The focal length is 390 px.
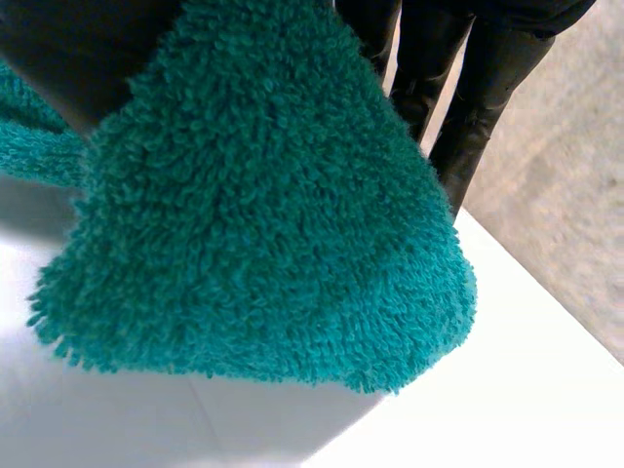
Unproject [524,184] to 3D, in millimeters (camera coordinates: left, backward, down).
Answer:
(-308, -546, -66)

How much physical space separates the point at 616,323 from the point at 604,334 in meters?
0.021

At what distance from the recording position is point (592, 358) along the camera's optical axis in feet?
1.331

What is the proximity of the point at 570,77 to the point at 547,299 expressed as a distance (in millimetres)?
297

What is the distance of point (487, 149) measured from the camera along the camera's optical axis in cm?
57.4

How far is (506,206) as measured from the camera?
1.838 ft

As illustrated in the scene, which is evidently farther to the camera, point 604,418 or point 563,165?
point 563,165

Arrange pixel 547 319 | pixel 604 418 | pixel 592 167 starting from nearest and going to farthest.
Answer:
pixel 604 418 < pixel 547 319 < pixel 592 167

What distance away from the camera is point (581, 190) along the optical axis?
50.4 cm

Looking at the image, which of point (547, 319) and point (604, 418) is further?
point (547, 319)

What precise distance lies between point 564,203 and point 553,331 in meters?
0.209

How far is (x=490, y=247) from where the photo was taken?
51.7 centimetres

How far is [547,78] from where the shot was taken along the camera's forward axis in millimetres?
525

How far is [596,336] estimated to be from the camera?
0.496m

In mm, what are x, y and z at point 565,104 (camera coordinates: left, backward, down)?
(-346, -513, -170)

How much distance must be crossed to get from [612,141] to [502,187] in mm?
138

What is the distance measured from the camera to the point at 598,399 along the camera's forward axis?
31.6cm

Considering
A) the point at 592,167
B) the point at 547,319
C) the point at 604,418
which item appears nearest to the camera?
the point at 604,418

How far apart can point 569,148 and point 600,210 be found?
90mm

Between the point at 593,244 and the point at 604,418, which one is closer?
the point at 604,418

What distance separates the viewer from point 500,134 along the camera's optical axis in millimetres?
562

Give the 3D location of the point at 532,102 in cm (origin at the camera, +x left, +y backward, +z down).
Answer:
(-31.6, -53.6, -18.0)
